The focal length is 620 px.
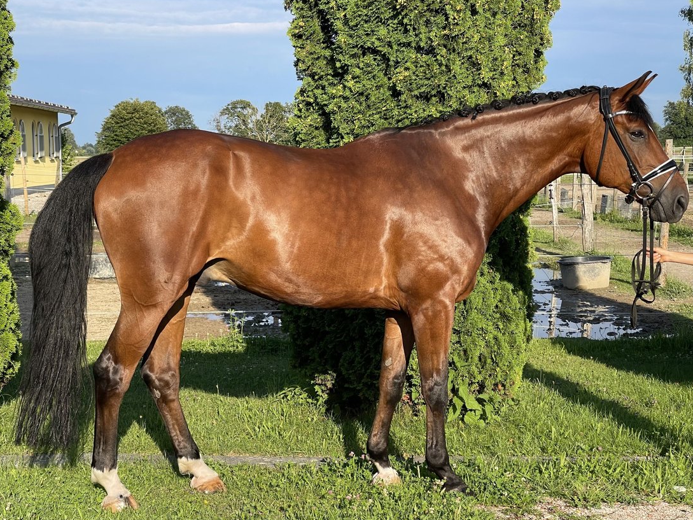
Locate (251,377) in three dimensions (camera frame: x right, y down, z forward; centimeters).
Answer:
(-104, 129, 685)

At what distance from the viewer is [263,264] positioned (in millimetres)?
3742

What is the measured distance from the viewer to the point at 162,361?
4.12 m

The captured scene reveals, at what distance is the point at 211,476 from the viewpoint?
409cm

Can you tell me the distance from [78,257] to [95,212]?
30 cm

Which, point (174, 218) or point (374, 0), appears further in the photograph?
point (374, 0)

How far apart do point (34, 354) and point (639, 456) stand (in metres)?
4.15

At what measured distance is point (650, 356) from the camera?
7.45m

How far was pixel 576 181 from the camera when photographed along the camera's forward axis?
23.6 meters

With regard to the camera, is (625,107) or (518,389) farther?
(518,389)

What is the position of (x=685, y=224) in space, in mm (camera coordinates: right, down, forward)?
(9764, -1009, 18041)

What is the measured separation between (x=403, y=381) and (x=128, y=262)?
1.99 m

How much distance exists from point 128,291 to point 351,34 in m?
2.90

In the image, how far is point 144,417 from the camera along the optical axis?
17.8 ft

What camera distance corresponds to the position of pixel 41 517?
352 centimetres

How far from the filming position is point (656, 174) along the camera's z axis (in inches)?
151

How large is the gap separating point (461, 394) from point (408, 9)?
320cm

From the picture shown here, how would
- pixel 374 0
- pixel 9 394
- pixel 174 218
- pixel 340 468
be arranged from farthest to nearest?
pixel 9 394 > pixel 374 0 > pixel 340 468 > pixel 174 218

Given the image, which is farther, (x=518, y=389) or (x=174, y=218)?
(x=518, y=389)

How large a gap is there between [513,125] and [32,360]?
336cm

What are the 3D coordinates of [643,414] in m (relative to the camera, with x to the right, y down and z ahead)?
(2.56, 1.33, 5.39)

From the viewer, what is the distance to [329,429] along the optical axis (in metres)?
5.19

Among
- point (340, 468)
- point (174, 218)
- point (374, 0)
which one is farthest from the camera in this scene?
point (374, 0)
